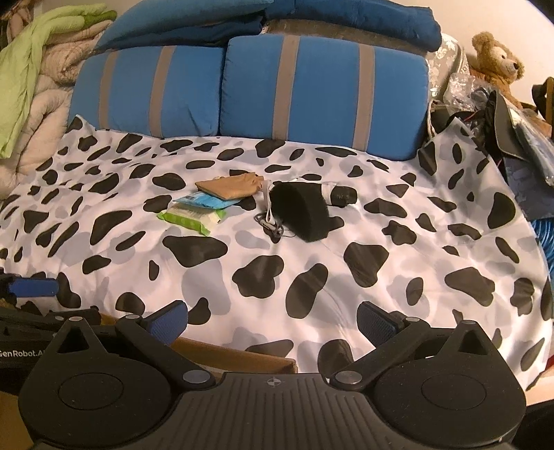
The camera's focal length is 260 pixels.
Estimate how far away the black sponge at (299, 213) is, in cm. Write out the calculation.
Physical size ≈ 9.0 cm
Edge pixels: (296, 182), (303, 240)
Size in pixels = √((303 - 296)² + (240 - 182)²) = 58 px
Distance from the camera = focal length · physical size / size in pixels = 260 · 9.0 / 58 = 40.3 cm
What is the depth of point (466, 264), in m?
0.34
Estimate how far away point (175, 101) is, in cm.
64.5
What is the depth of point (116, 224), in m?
0.41
